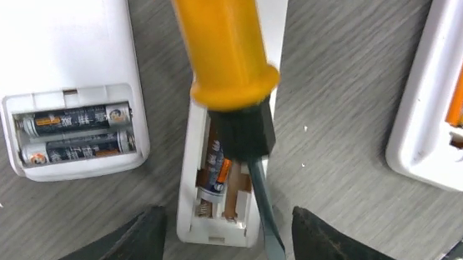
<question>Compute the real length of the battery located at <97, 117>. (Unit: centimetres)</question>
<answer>4.5 cm or so.</answer>
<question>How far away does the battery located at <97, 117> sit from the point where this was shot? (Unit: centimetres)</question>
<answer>I'd estimate 13.3 cm.</answer>
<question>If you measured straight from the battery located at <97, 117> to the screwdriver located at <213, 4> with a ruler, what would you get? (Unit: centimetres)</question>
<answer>Somewhere around 9.5 cm.</answer>
